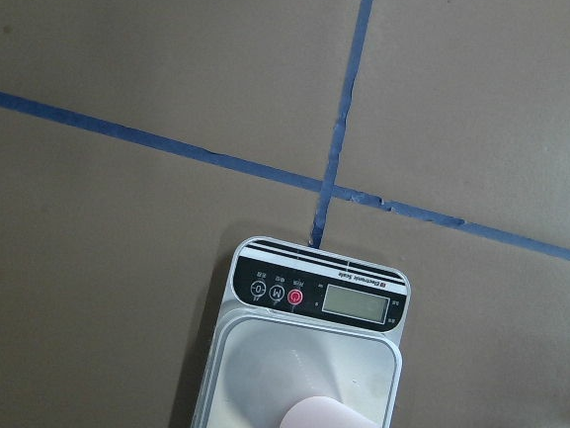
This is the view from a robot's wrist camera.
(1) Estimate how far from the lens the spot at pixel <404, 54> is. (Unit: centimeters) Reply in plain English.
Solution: Looking through the camera, the spot at pixel <404, 54> is about 39.3 centimeters away.
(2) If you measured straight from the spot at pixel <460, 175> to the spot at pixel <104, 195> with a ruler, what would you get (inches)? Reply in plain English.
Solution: The 3D distance between the spot at pixel <460, 175> and the spot at pixel <104, 195> comes to 11.7 inches.
